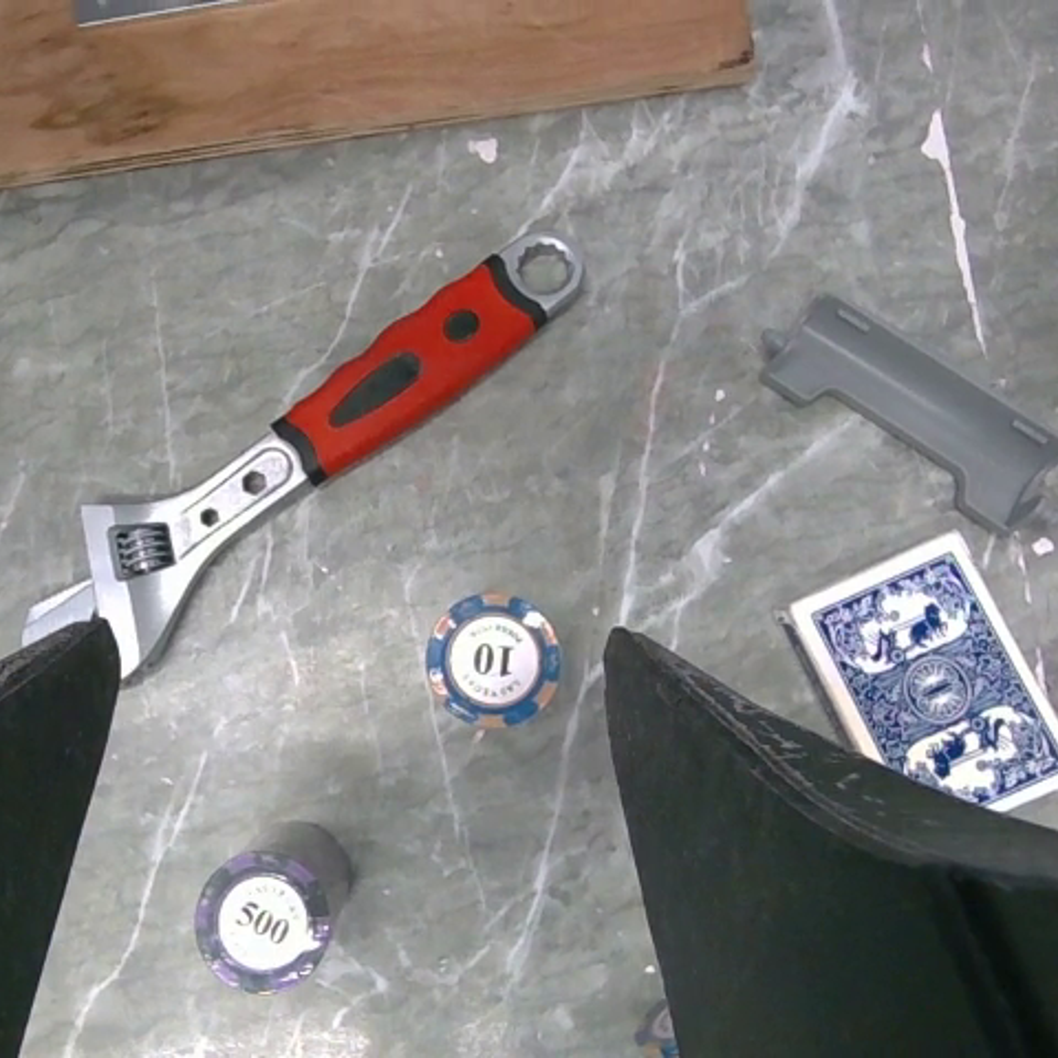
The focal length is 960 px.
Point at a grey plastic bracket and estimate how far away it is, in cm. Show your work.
Location: (847, 358)
Edge pixels: (794, 333), (1034, 489)
Size in the image = sqrt((1034 - 794)^2 + (489 - 333)^2) = 286 px
Real size ≈ 10.2 cm
Depth = focal length * real size / size in the image = 960 * 10.2 / 286 = 34.2 cm
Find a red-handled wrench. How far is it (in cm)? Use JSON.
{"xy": [153, 541], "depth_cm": 35.4}
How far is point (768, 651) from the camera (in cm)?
34.4
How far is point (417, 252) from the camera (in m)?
0.378
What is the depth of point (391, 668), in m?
0.351
